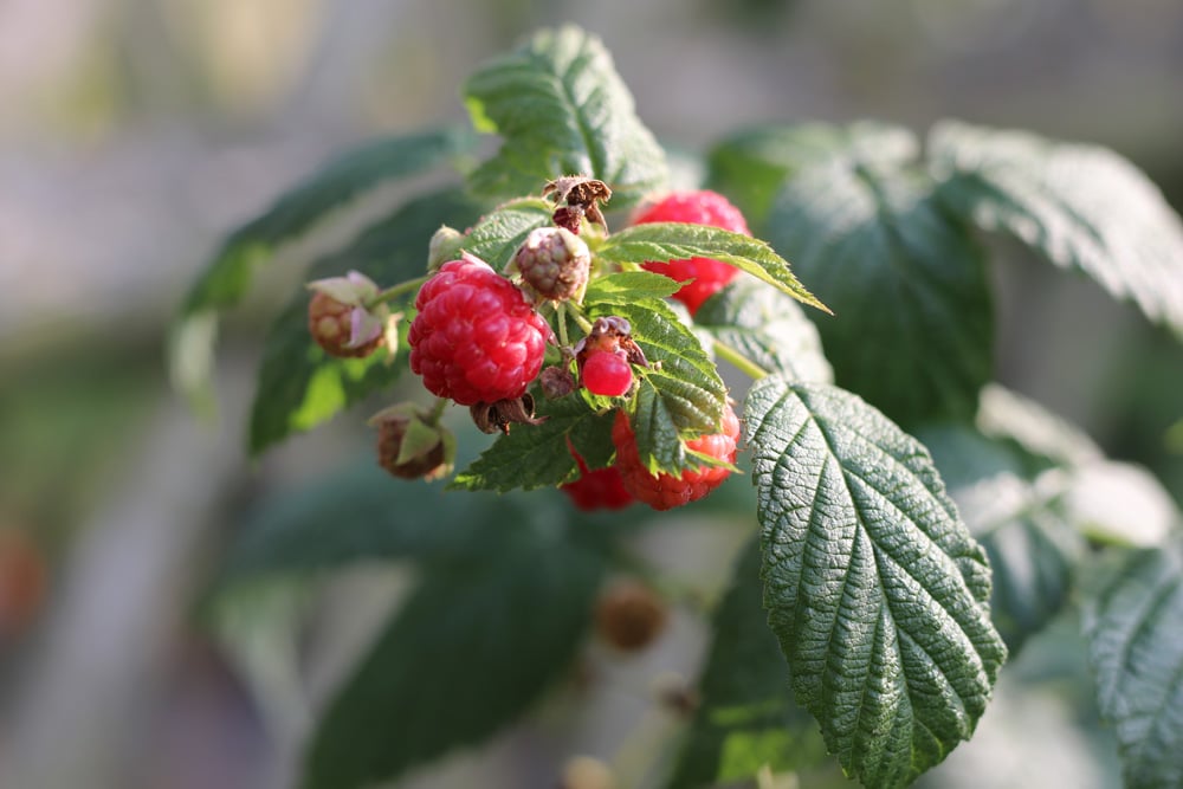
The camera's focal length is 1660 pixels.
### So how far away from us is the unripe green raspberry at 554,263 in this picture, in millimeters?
212

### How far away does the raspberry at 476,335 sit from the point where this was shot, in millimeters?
207

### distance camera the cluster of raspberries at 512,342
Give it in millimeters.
212

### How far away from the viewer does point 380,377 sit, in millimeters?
257

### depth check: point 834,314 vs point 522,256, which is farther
point 834,314

